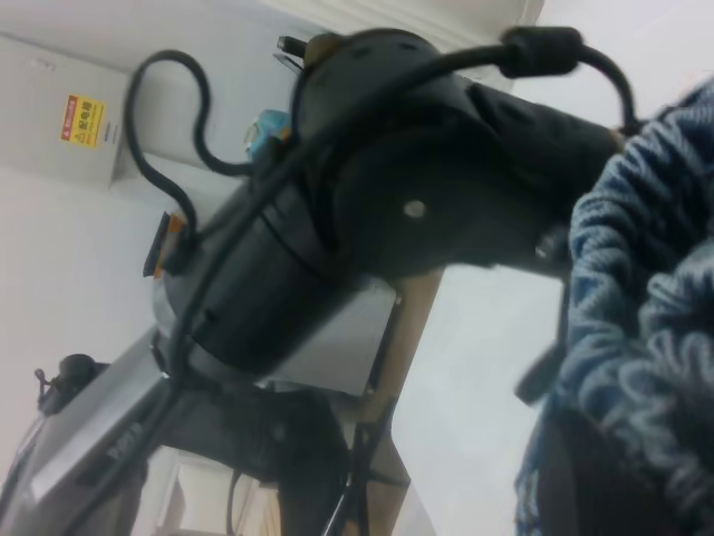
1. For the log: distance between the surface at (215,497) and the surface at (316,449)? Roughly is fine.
about 74 cm
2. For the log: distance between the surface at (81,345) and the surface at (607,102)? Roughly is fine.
about 285 cm
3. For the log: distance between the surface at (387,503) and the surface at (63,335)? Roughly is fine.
about 157 cm
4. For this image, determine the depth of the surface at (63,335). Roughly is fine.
about 299 cm
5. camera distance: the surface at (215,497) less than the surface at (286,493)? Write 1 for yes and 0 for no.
0
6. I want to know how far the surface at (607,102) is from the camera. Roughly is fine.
about 59 cm
